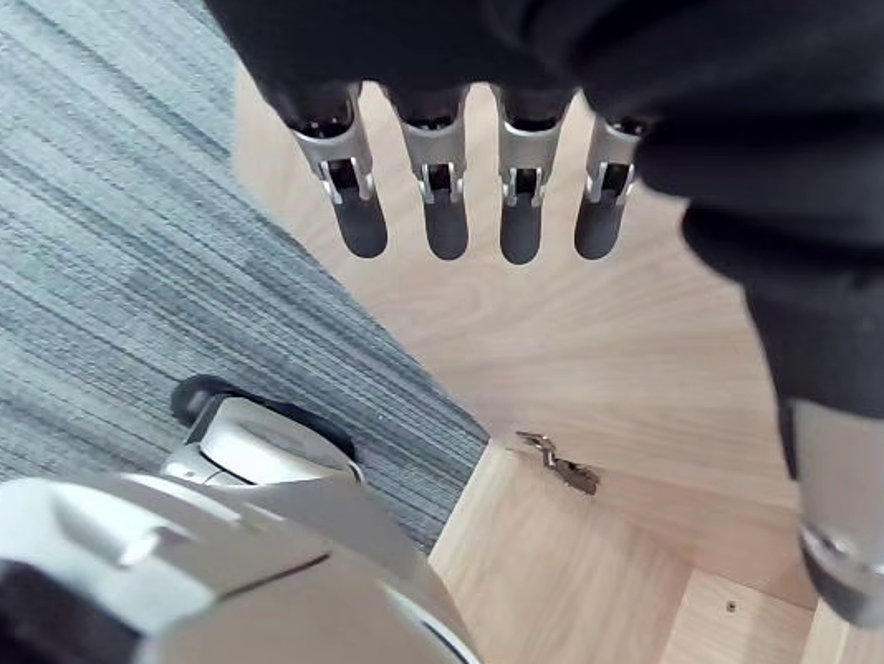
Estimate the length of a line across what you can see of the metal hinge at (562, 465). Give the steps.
Real size ≈ 10.5 cm
Edges: (518, 431), (594, 489)
Size in pixels = √((594 − 518)² + (489 − 431)²) = 96 px
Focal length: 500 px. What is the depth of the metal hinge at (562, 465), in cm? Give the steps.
Depth = focal length × real size ÷ size in pixels = 500 × 10.5 ÷ 96 = 54.7 cm
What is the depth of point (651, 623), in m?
0.690
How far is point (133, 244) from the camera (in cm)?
51.3
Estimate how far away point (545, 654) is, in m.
0.611
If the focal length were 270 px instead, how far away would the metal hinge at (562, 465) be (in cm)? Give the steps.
Depth = focal length × real size ÷ size in pixels = 270 × 10.5 ÷ 96 = 29.5 cm
